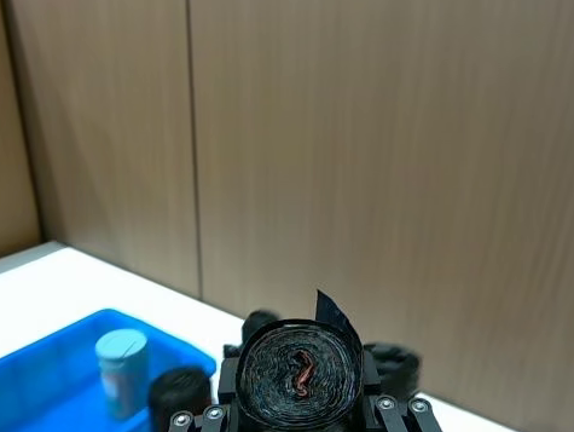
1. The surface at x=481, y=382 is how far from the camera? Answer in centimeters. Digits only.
49.6
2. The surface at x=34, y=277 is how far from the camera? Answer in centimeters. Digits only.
76.2
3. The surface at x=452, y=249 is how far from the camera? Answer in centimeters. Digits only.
47.0
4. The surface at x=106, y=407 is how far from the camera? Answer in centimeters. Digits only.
50.0
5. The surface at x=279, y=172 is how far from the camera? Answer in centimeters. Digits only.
56.2
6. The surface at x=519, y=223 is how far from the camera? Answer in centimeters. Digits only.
42.8
